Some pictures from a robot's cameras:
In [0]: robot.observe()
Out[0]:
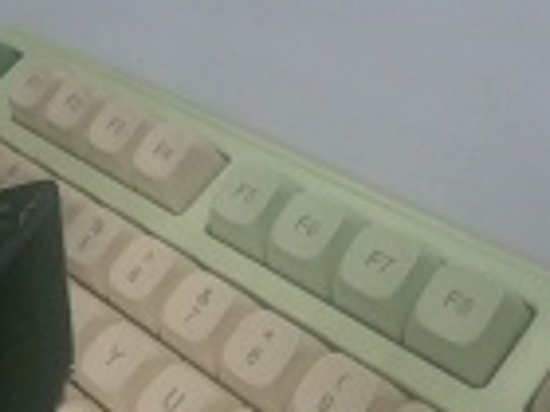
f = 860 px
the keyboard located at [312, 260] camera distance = 0.176 meters
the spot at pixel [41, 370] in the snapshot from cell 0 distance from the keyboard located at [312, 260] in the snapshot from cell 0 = 0.092 meters
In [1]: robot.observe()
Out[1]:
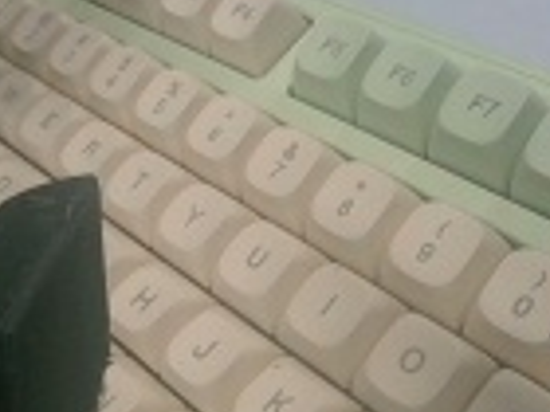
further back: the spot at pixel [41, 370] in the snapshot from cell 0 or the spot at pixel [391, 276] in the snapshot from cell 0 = the spot at pixel [391, 276] in the snapshot from cell 0
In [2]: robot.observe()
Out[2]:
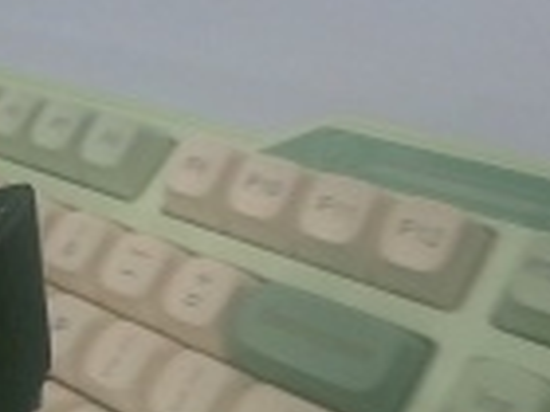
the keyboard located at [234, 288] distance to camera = 0.172 meters
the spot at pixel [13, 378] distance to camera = 0.090 meters
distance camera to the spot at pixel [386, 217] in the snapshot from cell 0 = 0.179 meters
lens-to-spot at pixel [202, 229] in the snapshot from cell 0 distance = 0.202 meters
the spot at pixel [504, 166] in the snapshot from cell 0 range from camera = 0.228 meters
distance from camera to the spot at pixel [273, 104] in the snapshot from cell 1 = 0.189 meters
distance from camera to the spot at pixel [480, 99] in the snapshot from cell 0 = 0.246 meters
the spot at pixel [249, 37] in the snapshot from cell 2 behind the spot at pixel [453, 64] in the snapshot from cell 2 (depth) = 0.039 meters
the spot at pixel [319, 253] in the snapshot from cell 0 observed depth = 0.176 meters
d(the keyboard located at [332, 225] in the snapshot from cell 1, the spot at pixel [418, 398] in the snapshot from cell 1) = 0.037 meters
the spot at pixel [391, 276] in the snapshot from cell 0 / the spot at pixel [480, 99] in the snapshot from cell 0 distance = 0.098 meters
